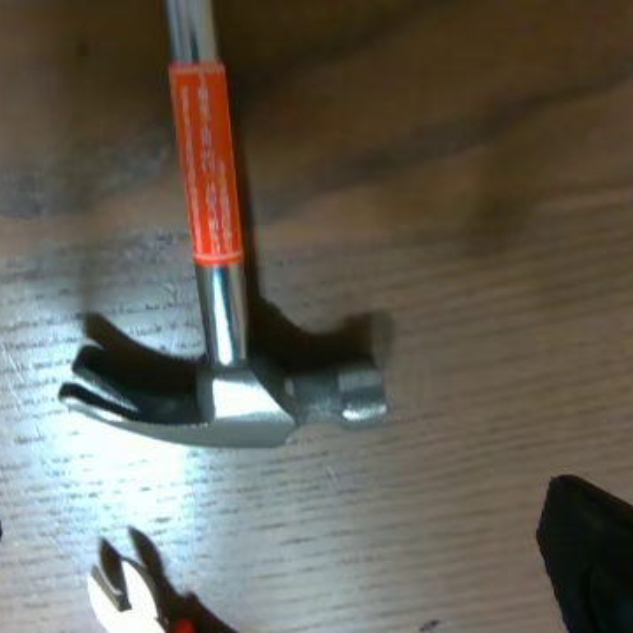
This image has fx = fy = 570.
| tool-frame planar TCP move to the hammer at 252,403 | left by 0.2 cm; up by 0.5 cm |
| the hammer at 252,403 depth value | 11.8 cm |
